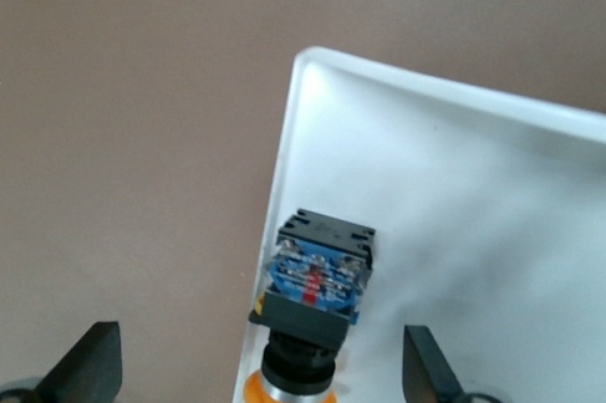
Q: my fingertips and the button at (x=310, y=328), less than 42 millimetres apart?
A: yes
